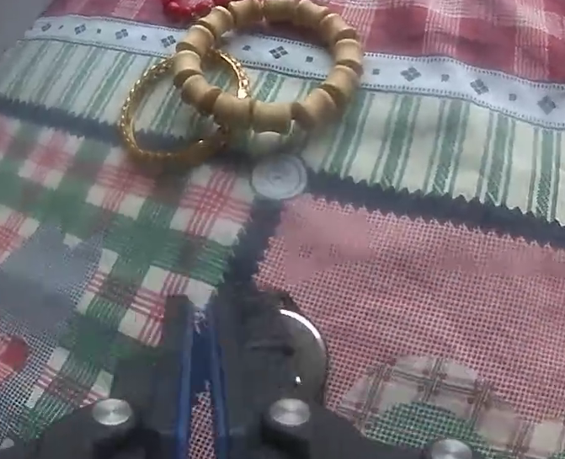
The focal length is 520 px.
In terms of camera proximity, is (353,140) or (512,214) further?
(353,140)

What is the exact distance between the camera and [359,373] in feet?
0.58

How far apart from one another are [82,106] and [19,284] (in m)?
0.10

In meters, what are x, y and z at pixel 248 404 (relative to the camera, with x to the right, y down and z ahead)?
(-0.005, 0.028, 0.079)

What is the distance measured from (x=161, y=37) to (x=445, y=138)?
6.30 inches

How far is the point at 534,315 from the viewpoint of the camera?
0.17 meters

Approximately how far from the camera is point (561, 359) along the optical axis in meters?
0.16

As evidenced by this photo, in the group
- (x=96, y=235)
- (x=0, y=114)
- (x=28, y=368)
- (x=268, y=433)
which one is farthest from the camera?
(x=0, y=114)

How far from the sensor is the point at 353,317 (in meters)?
0.18

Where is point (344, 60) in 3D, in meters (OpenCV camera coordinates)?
(0.029, -0.073, 0.218)

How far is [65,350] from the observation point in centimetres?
20.0

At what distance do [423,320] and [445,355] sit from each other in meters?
0.01

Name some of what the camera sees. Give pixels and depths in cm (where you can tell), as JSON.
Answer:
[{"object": "checked cloth", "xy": [500, 264], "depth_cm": 18.0}, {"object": "gold bangle", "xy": [180, 113]}, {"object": "chunky wooden bracelet", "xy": [273, 71]}]

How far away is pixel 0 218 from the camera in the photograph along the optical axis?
0.23 metres

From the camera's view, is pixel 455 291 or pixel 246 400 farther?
pixel 455 291

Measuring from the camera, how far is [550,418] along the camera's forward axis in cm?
15.5

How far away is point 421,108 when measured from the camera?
211 mm

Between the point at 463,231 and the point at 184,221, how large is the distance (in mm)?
112
